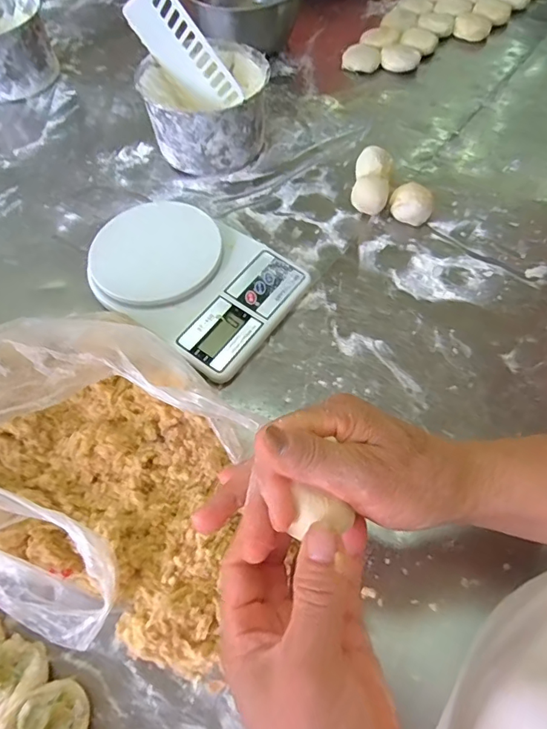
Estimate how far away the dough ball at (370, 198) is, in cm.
54.6
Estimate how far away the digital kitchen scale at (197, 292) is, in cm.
49.5
